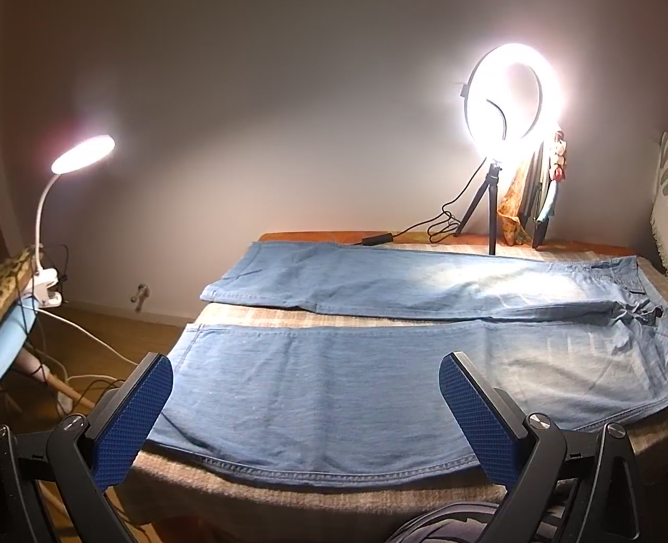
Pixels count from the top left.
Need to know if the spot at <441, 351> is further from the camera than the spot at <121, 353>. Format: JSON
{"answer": false}
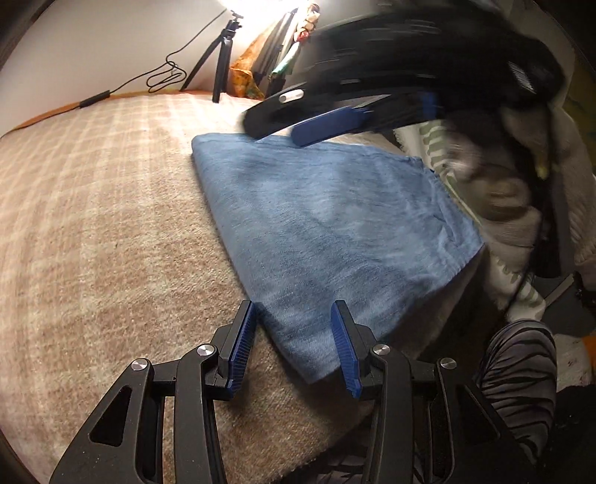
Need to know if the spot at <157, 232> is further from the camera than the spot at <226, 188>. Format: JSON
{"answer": false}
